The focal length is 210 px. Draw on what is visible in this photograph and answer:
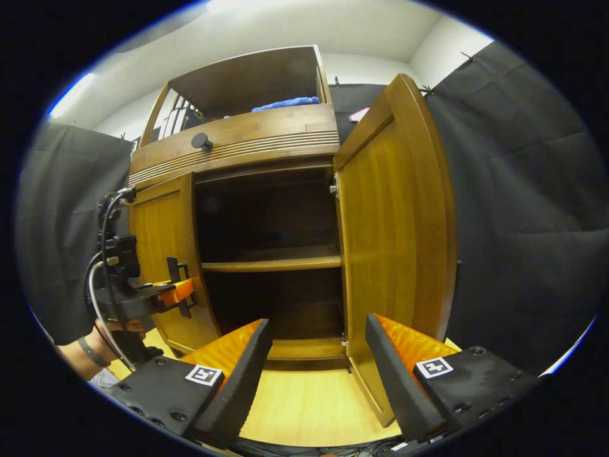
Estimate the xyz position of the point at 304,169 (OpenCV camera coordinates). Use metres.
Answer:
(0.000, -0.140, 0.407)

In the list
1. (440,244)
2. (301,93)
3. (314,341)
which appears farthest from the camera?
(301,93)

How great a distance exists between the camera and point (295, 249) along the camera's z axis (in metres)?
0.605

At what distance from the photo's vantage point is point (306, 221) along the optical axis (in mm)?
765

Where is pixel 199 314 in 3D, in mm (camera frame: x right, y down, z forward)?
(-233, 212, 368)

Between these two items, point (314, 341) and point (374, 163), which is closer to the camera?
point (374, 163)

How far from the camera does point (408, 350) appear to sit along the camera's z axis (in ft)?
0.260

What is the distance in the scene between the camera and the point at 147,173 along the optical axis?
386 mm

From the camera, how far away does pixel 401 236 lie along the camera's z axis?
0.494 feet

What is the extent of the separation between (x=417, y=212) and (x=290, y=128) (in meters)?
0.353

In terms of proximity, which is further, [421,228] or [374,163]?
[374,163]

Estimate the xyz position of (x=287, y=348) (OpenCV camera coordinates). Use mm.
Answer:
(-54, 395, 497)

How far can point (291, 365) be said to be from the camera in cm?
47.7

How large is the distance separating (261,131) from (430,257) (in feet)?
1.337

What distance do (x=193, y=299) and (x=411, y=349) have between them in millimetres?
419

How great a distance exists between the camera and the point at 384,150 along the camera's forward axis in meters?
0.160

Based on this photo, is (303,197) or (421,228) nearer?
(421,228)

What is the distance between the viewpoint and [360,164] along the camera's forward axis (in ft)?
0.770

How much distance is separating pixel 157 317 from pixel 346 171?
2.129ft

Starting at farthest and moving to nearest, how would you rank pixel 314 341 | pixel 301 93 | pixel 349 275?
pixel 301 93, pixel 314 341, pixel 349 275

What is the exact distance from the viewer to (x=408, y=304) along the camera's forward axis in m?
0.139

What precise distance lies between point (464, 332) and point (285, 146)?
1.199 metres
